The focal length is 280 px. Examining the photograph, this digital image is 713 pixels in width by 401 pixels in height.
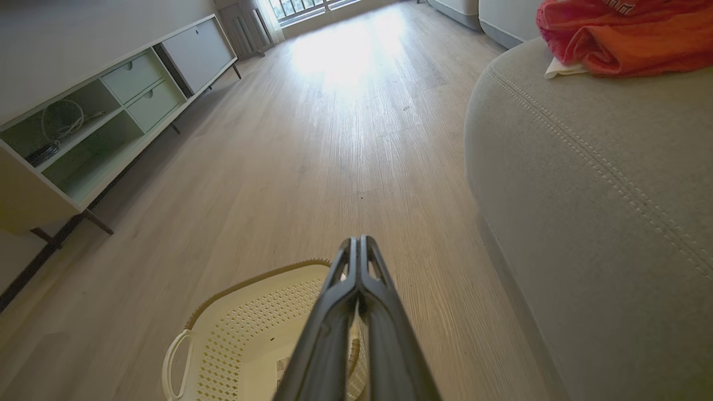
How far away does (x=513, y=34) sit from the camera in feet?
3.522

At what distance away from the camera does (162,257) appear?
0.906 meters

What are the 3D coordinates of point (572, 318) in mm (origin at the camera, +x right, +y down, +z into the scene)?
(209, 114, 259)

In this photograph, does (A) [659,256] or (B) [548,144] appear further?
(B) [548,144]

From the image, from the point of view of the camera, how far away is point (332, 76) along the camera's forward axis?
1.737 meters

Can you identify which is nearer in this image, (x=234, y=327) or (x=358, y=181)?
(x=234, y=327)

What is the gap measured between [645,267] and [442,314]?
377mm

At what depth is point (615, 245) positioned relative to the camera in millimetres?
194

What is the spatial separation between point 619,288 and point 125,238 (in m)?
1.414

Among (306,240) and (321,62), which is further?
(321,62)

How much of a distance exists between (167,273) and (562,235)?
989 mm

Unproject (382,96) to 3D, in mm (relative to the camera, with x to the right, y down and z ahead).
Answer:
(127, -489, 1297)

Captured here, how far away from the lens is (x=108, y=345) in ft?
2.311

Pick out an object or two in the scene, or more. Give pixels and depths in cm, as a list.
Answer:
- low white sideboard [95,117]: 121.5 cm
- cushion [601,184]: 21.1 cm

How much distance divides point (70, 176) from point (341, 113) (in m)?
1.307

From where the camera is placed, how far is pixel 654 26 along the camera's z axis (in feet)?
0.689

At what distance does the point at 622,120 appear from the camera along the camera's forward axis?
0.726ft

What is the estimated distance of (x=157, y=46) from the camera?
148.7 centimetres
